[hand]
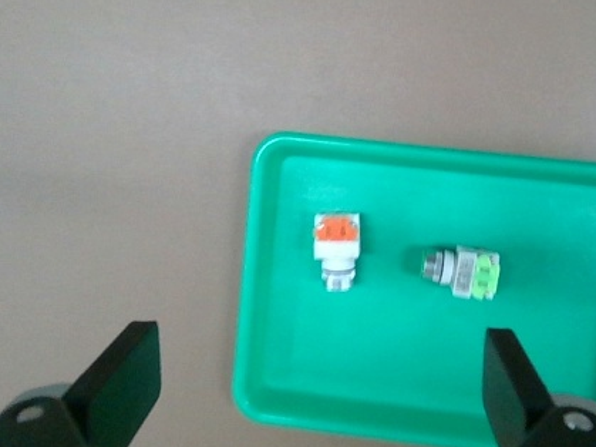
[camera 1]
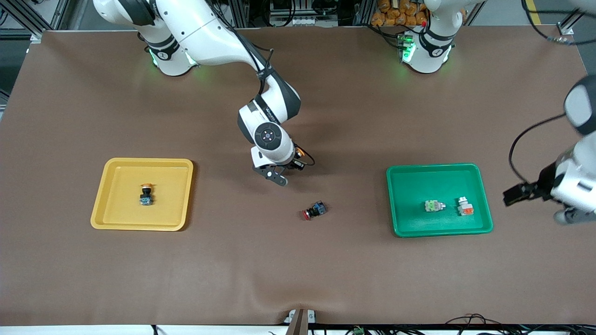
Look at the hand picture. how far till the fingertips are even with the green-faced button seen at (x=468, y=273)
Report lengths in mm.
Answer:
282
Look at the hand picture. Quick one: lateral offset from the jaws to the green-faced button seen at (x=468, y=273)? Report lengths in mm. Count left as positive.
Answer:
-101
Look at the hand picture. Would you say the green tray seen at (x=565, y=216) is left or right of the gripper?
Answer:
right
